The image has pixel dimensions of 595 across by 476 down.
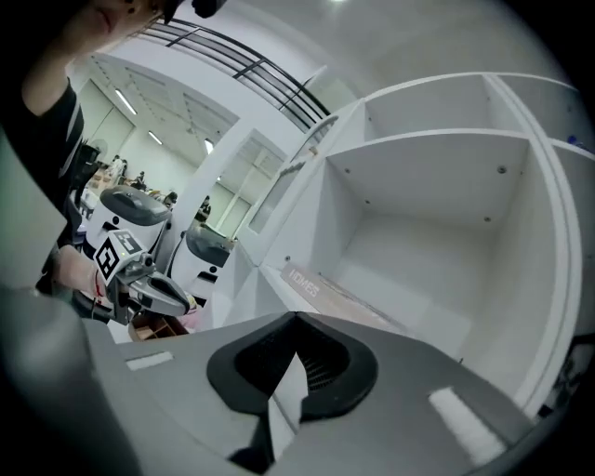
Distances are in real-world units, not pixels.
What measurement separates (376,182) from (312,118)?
2.567 m

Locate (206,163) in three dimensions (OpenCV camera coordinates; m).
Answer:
(-1.073, -0.886, 1.380)

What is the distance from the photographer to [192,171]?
5.069 m

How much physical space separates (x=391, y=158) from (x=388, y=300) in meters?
0.325

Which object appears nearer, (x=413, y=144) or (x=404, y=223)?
(x=413, y=144)

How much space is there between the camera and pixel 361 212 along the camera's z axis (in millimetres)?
453

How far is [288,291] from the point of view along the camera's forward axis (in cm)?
22.0

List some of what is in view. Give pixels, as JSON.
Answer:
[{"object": "book", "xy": [339, 297]}]

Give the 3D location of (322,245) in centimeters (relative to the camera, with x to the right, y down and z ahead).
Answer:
(6.8, 2.2, 38.8)

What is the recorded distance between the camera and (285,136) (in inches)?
65.58

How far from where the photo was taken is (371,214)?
0.444 meters

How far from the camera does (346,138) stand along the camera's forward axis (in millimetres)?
354

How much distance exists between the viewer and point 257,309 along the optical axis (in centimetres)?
32.8

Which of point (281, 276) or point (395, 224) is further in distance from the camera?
point (395, 224)

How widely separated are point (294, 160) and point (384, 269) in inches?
18.89

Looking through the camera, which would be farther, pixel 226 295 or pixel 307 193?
pixel 226 295

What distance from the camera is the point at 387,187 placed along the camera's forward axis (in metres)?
0.313

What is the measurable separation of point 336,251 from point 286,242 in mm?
175
